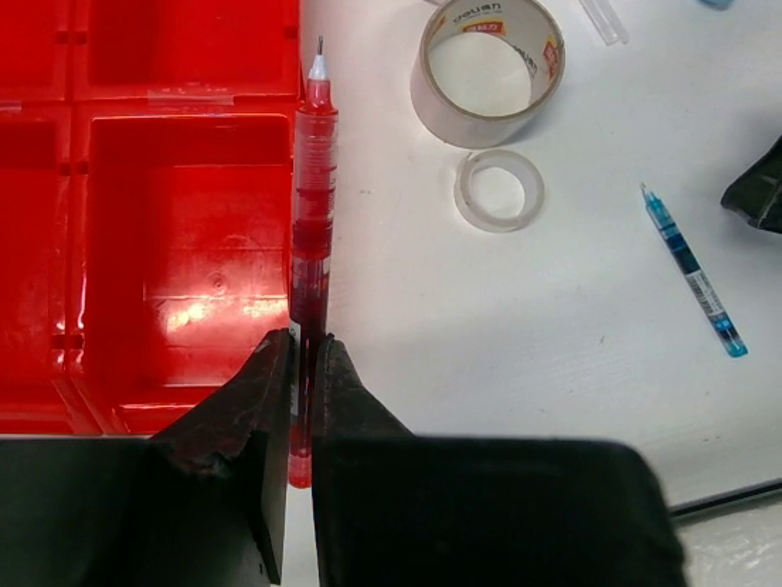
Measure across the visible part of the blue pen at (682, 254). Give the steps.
True size ≈ 12.4 cm
Opposite edges: (642, 183), (740, 356)
Apparent size = √((740 - 642)² + (356 - 183)²) = 199 px
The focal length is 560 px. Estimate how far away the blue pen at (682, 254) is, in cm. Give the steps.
Distance = focal length × true size / apparent size = 560 × 12.4 / 199 = 34.9 cm
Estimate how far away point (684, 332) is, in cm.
35.0
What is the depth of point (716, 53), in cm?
36.4
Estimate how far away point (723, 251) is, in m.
0.354
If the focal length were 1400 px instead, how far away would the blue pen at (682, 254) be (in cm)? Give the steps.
Distance = focal length × true size / apparent size = 1400 × 12.4 / 199 = 87.2 cm
